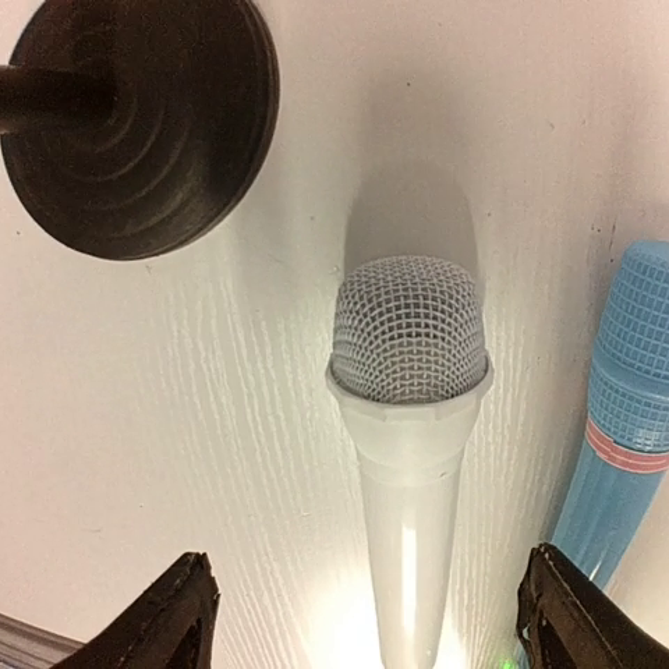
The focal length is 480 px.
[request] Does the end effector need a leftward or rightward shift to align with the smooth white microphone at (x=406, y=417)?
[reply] Right, I think.
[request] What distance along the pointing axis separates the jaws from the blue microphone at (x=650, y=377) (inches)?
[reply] That'd be 1.8in.
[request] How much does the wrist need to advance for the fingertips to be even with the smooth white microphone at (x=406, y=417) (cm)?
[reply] Roughly 4.1cm ahead of the tips.
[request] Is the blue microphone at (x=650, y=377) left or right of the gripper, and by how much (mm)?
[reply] For the blue microphone at (x=650, y=377): 84mm to the right.
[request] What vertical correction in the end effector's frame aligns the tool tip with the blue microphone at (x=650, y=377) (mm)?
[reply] In the tool frame, the vertical correction needed to align with the blue microphone at (x=650, y=377) is 21mm up.
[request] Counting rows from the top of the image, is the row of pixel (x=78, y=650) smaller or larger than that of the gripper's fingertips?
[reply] The row number is larger for pixel (x=78, y=650).
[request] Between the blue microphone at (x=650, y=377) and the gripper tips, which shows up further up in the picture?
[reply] The blue microphone at (x=650, y=377) is further up in the picture.
